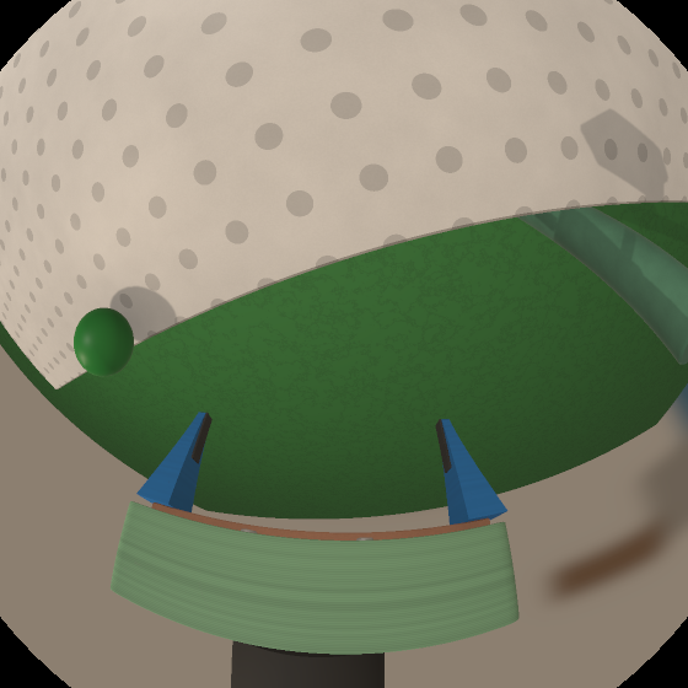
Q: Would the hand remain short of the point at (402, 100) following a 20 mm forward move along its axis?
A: Yes.
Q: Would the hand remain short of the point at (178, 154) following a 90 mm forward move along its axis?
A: No.
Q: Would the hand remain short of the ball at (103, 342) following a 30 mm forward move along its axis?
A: No.
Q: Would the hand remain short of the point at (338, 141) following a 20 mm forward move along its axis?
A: Yes.
